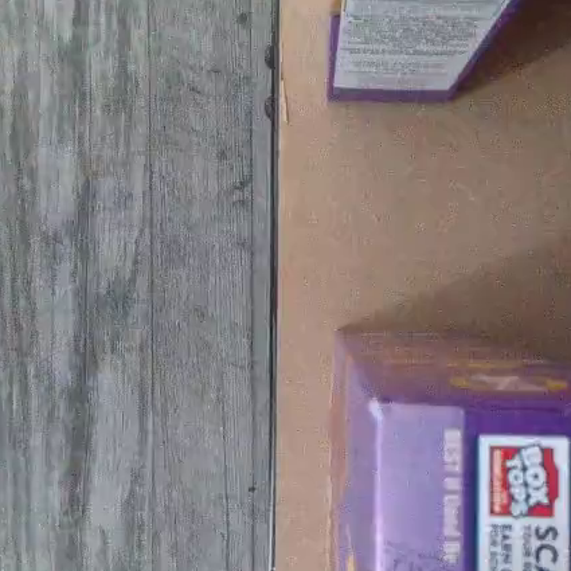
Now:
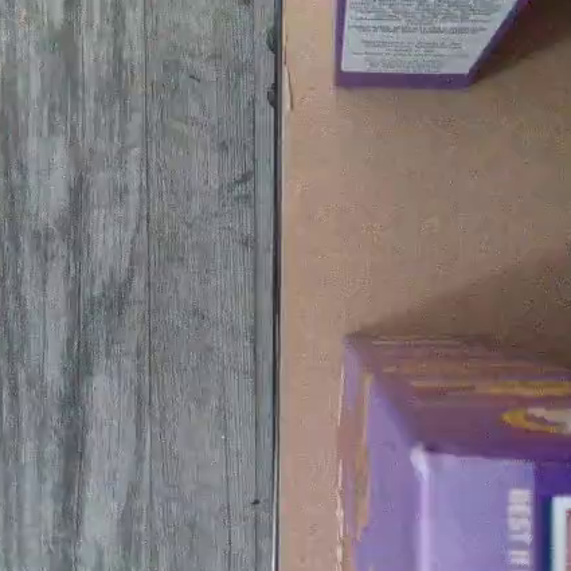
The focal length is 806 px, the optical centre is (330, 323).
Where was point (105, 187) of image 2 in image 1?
[110, 193]
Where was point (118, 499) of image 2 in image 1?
[122, 487]
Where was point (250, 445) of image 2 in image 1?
[247, 436]
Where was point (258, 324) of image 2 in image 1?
[255, 322]
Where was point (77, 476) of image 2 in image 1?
[83, 465]
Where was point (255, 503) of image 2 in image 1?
[252, 489]
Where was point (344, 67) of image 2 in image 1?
[336, 83]
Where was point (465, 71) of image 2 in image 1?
[446, 88]
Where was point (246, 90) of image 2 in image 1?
[244, 103]
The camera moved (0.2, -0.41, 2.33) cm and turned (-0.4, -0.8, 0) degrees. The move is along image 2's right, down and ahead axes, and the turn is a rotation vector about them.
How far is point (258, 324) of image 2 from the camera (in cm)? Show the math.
Match in image 1: (255, 322)
Lens distortion: small
Without the rotation = (255, 322) rotated by (0.4, 0.8, 0) degrees = (266, 316)
Shift in x = 266 - 258 = 8 px, too small to triangulate
Depth by eye ≈ 36.1 cm
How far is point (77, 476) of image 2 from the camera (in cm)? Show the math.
Match in image 1: (83, 465)
Lens distortion: small
Without the rotation = (83, 465) rotated by (0.4, 0.8, 0) degrees = (96, 459)
Shift in x = 96 - 77 = 19 px
Pixels from centre = 96 - 330 = -234 px
Depth = (focal length * move right - pixels from centre * move ahead) / shift = (806 * 0.2 - (-234) * 2.33) / 19 = (161.2 - (-545.22)) / 19 = 706.42 / 19 = 37.2 cm
